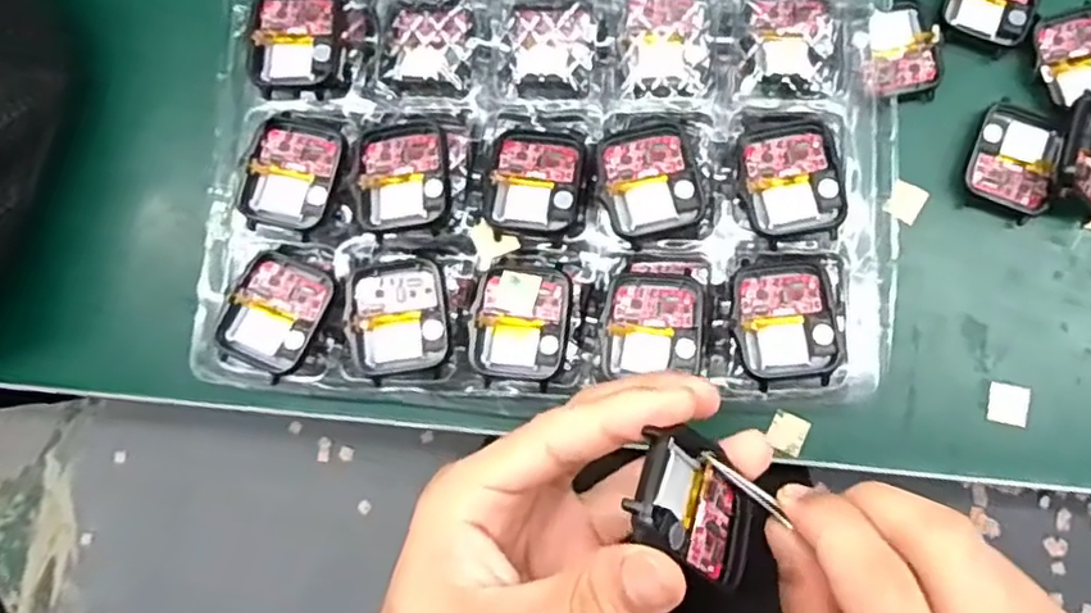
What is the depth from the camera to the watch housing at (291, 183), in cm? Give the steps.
Opposite edges: (302, 117), (278, 230)
Actual span across the line of sight ≈ 4.6 cm
Apparent span = √((302 - 278)² + (230 - 117)²) = 116 px
Focal length ≈ 760 px
Distance = focal length · actual span / apparent span = 760 · 4.6 / 116 = 30.1 cm
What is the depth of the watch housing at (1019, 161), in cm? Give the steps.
Opposite edges: (1032, 110), (999, 211)
Actual span across the line of sight ≈ 4.4 cm
Apparent span = √((1032 - 999)² + (211 - 110)²) = 106 px
Distance = focal length · actual span / apparent span = 760 · 4.4 / 106 = 31.5 cm
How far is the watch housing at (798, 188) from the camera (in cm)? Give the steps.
Opposite edges: (792, 122), (792, 238)
Actual span across the line of sight ≈ 4.4 cm
Apparent span = 238 - 122 = 116 px
Distance = focal length · actual span / apparent span = 760 · 4.4 / 116 = 28.8 cm
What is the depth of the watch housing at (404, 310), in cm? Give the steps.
Opposite edges: (397, 258), (396, 376)
Actual span across the line of sight ≈ 4.6 cm
Apparent span = √((397 - 396)² + (376 - 258)²) = 118 px
Distance = focal length · actual span / apparent span = 760 · 4.6 / 118 = 29.6 cm
